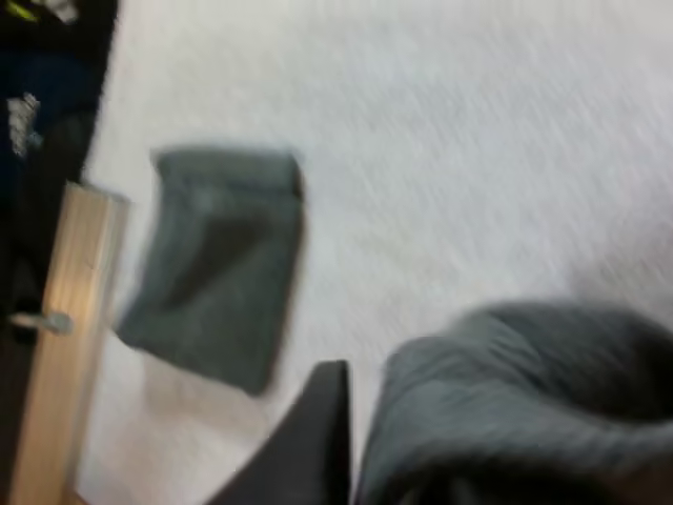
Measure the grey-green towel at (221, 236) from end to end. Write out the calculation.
Real size ≈ 16.2 cm
Edges: (190, 369), (242, 150)
Apparent size = √((242 - 190)² + (369 - 150)²) = 225 px
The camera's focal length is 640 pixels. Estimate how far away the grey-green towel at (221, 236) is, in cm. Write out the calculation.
Distance from the camera = focal length · real size / apparent size = 640 · 16.2 / 225 = 46.1 cm
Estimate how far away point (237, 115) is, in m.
0.482
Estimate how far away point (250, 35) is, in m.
0.480
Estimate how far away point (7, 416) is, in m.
1.141
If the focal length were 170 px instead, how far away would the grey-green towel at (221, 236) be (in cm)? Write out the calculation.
Distance from the camera = focal length · real size / apparent size = 170 · 16.2 / 225 = 12.2 cm
